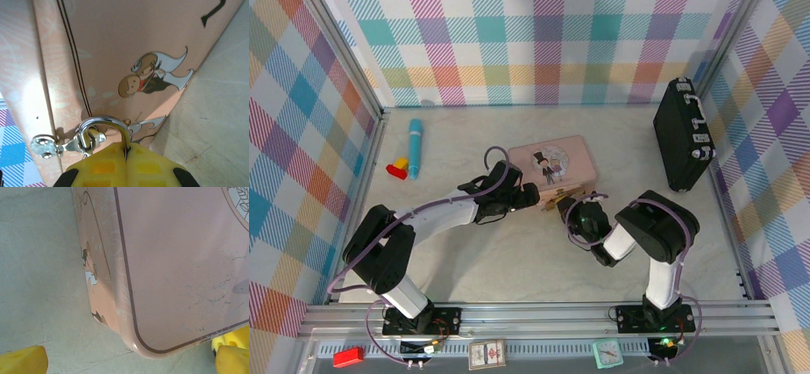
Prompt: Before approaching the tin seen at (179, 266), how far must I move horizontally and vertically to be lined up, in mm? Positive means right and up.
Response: +23, +42

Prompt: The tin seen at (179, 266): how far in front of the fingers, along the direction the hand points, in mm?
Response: 14

